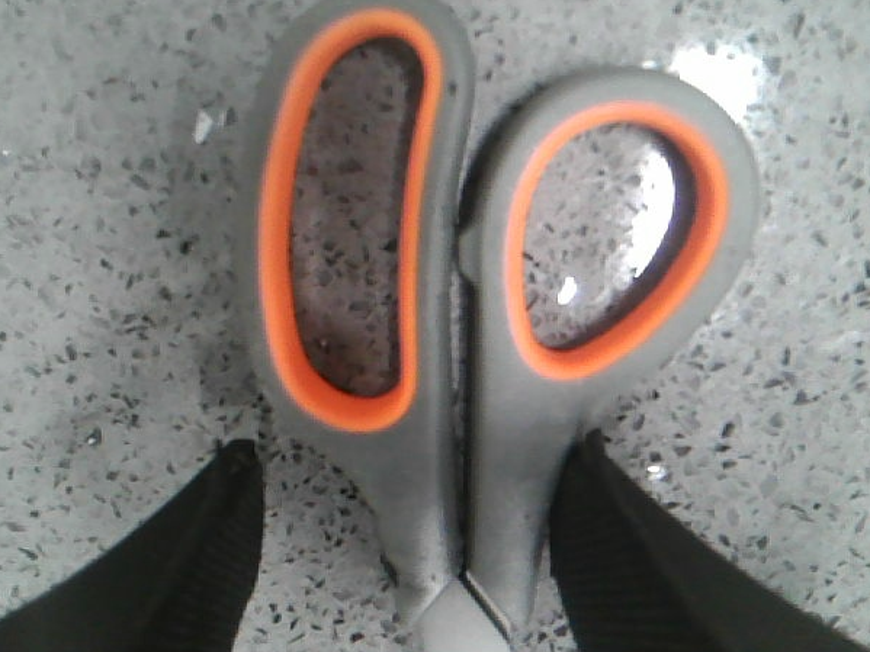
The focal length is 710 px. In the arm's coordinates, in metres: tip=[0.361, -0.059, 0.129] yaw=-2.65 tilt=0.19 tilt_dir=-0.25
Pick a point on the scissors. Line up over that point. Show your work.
Scissors: at (465, 581)
Going straight down, the gripper lands at: (415, 477)
Offset right in the image ≈ 0.010 m
Offset up in the image ≈ -0.019 m
Image right, in the arm's axes = (cos(yaw), sin(yaw)) = (cos(-2.65), sin(-2.65)) = (-0.882, -0.472)
Image up, in the arm's axes = (-sin(yaw), cos(yaw)) = (0.472, -0.882)
Move = offset right × image right + offset up × image up = 0.010 × (-0.882, -0.472) + (-0.019) × (0.472, -0.882) = (-0.018, 0.012) m
Target = tip + move = (0.361, -0.059) + (-0.018, 0.012) = (0.343, -0.047) m
Length of the move = √((-0.018)² + 0.012²) = 0.022 m
Lined up before the move (within 0.02 m)? 0.022 ≥ 0.02, so no
